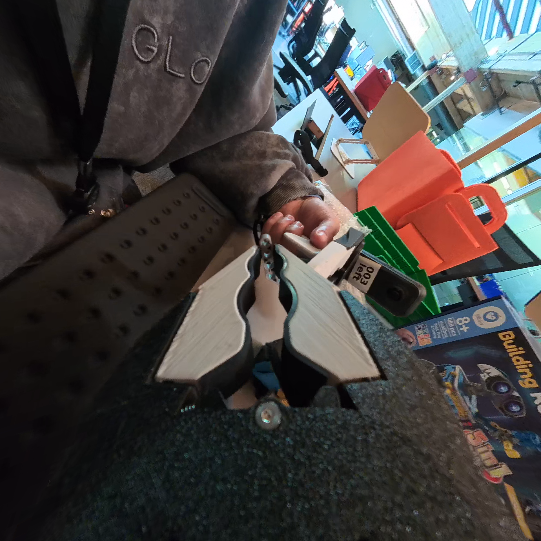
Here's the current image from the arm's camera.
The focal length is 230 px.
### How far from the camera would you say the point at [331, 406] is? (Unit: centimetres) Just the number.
5.6

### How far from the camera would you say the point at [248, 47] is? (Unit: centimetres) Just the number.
23.1

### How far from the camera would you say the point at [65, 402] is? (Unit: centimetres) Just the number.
14.1

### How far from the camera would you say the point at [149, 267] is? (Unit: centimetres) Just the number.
21.1

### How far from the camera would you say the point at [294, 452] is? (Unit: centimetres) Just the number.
4.6

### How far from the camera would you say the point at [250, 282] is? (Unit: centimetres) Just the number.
10.2

